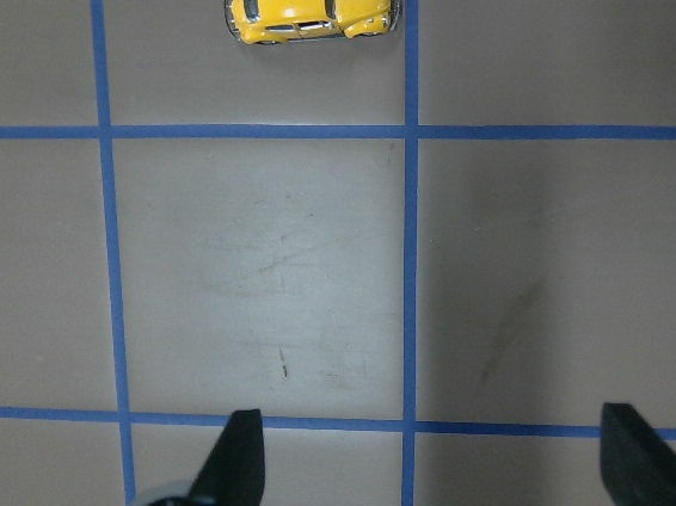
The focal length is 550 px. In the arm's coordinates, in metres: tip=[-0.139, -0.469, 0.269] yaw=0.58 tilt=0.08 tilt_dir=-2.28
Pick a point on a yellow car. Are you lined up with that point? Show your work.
Yellow car: pixel (301, 4)
Where the gripper would land: (429, 249)
Gap right in the picture ≈ -0.088 m
Gap up in the picture ≈ 0.178 m
Picture right, in the arm's axes = (cos(yaw), sin(yaw)) = (cos(0.58), sin(0.58)) = (0.836, 0.548)
Picture up, in the arm's axes = (-sin(yaw), cos(yaw)) = (-0.548, 0.836)
Move = gap right * picture right + gap up * picture up = -0.088 * (0.836, 0.548) + 0.178 * (-0.548, 0.836) = (-0.171, 0.101) m
Goal = tip + move = (-0.139, -0.469) + (-0.171, 0.101) = (-0.310, -0.368) m
Distance to move = sqrt((-0.171)^2 + 0.101^2) = 0.199 m
Lined up (within 0.02 m)? 0.199 >= 0.02, so no
